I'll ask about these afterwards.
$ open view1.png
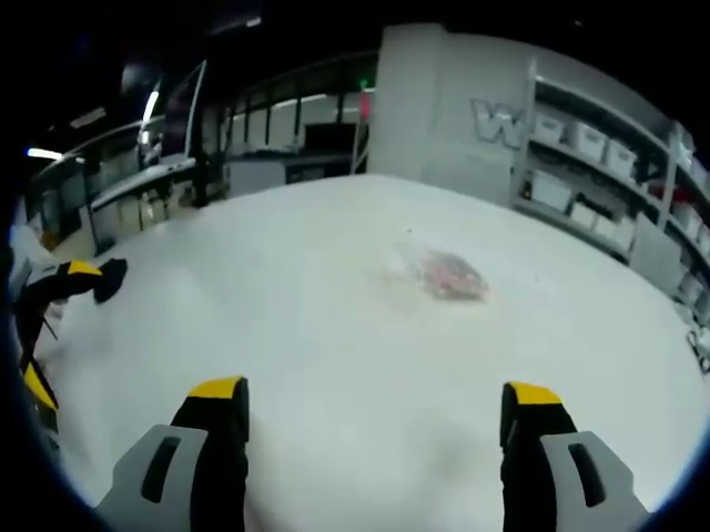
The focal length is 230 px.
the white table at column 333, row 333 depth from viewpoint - 17.4 cm
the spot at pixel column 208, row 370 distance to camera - 12.4 cm
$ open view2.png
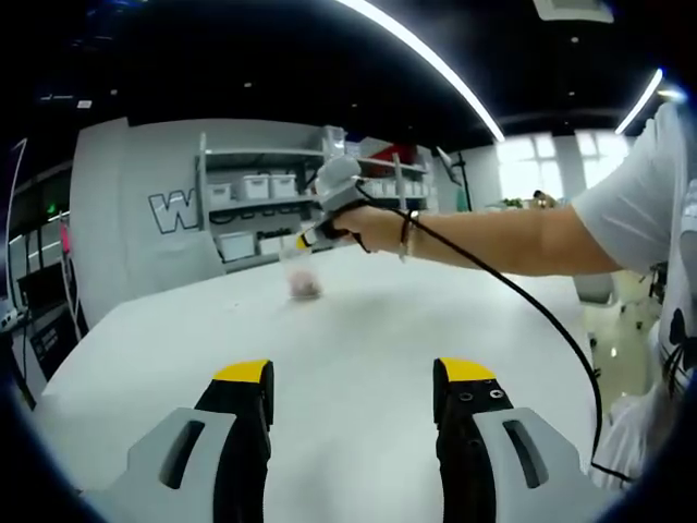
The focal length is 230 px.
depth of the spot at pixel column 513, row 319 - 25.5 cm
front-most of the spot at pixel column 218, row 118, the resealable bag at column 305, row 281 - the resealable bag at column 305, row 281
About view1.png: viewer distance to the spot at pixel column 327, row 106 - 233.3 cm
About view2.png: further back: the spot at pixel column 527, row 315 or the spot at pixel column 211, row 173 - the spot at pixel column 211, row 173
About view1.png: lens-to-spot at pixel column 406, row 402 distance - 12.8 cm
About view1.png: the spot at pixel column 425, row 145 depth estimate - 180.0 cm
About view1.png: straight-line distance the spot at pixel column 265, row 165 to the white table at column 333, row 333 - 163.2 cm
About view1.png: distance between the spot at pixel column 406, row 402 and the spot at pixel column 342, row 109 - 301.0 cm
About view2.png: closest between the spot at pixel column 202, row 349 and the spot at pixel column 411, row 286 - the spot at pixel column 202, row 349
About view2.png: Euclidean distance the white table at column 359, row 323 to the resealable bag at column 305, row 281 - 17.1 cm
